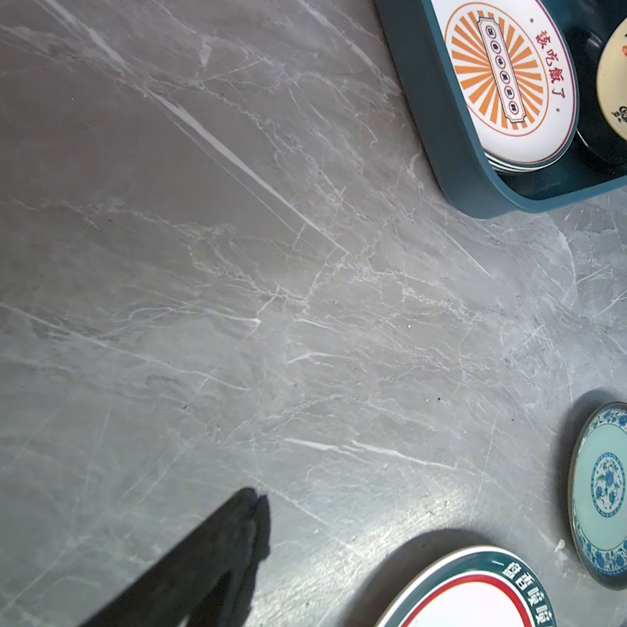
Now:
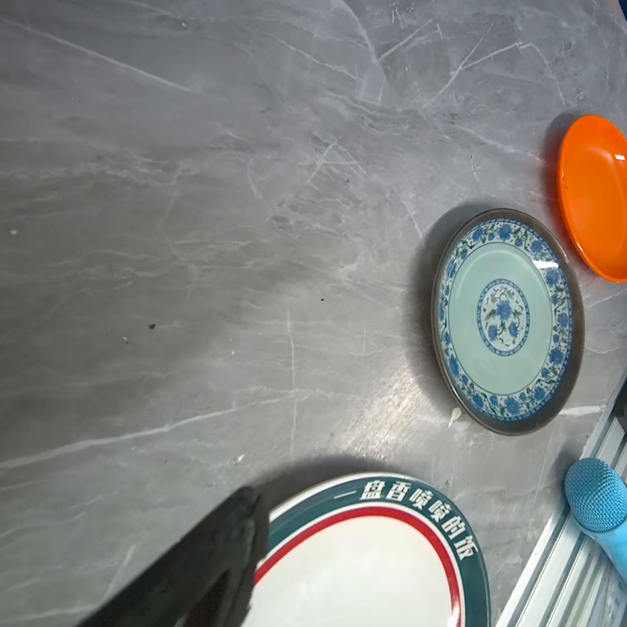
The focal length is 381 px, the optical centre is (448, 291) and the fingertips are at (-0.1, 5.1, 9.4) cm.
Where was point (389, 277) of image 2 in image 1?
[548, 421]
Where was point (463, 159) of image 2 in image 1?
[606, 358]
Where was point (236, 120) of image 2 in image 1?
[504, 298]
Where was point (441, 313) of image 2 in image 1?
[575, 461]
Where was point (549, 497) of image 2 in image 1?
out of view
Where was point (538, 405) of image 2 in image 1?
[617, 570]
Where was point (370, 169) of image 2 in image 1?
[556, 346]
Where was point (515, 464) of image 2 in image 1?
[589, 614]
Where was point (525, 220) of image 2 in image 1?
out of view
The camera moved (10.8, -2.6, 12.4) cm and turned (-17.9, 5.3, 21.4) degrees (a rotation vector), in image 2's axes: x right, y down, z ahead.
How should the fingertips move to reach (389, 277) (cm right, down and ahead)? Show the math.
In image 1: (548, 421)
Lens distortion: small
Corrected for the turn = (548, 421) rotated by (17.9, -5.3, -21.4) degrees = (525, 263)
Shift in x = 525 − 389 = 136 px
Pixels from centre = 525 − 448 = 77 px
Depth = (focal length × move right − pixels from centre × move ahead) / shift = (381 × 10.8 − 77 × 12.4) / 136 = (4114.8 − 954.8) / 136 = 3160 / 136 = 23.2 cm
Right of the camera = (x − centre x) × depth / focal length = (389 − 448) × 23.2 / 381 = -3.6 cm
Down from the camera = (y − centre y) × depth / focal length = (277 − 291) × 23.2 / 381 = -0.9 cm
From the fingertips = (right, down, depth) − fingertips = (-3.6, -0.9, 23.2) − (-0.1, 5.1, 9.4) = (-3.5, -6.0, 13.8) cm
Between the fingers? no
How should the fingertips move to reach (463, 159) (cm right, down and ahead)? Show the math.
In image 1: (606, 358)
Lens distortion: small
Corrected for the turn = (606, 358) rotated by (17.9, -5.3, -21.4) degrees = (560, 185)
Shift in x = 560 − 463 = 97 px
Pixels from centre = 560 − 448 = 112 px
Depth = (focal length × move right − pixels from centre × move ahead) / shift = (381 × 10.8 − 112 × 12.4) / 97 = (4114.8 − 1388.8) / 97 = 2726 / 97 = 28.1 cm
Right of the camera ≈ 1.1 cm
Down from the camera ≈ -9.1 cm
From the fingertips = (right, down, depth) − fingertips = (1.1, -9.1, 28.1) − (-0.1, 5.1, 9.4) = (1.2, -14.2, 18.7) cm
Between the fingers? no
